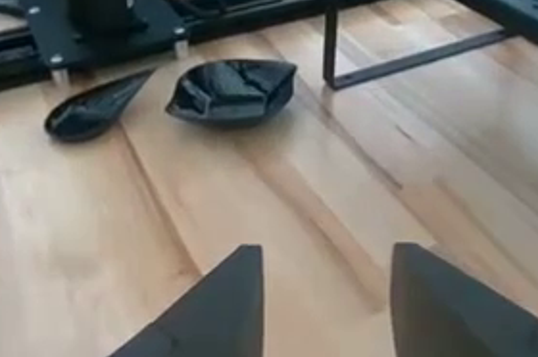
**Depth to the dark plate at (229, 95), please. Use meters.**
0.459

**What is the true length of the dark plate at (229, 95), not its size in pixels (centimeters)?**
8.8

